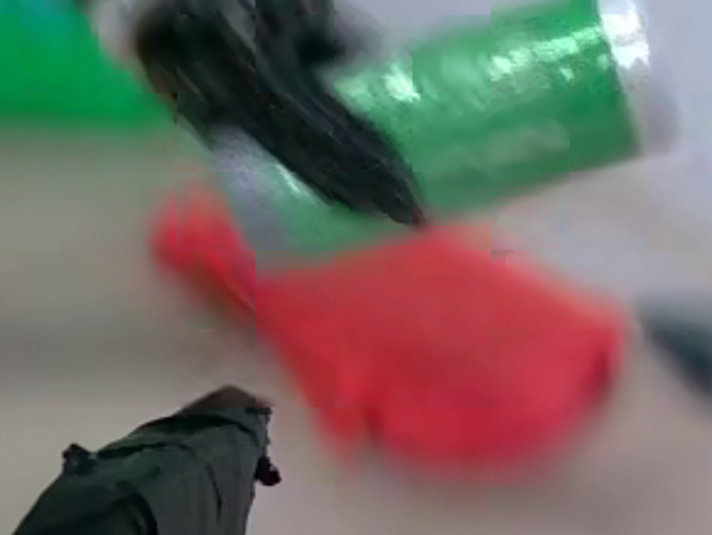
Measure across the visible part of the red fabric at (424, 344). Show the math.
Real span ≈ 21.0 cm
Endpoints: (184, 280), (608, 393)
Span in pixels = sqrt((608 - 184)^2 + (393 - 280)^2) = 439 px
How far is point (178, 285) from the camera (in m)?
0.46
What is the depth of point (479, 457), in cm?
40.1
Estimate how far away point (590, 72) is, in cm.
29.7
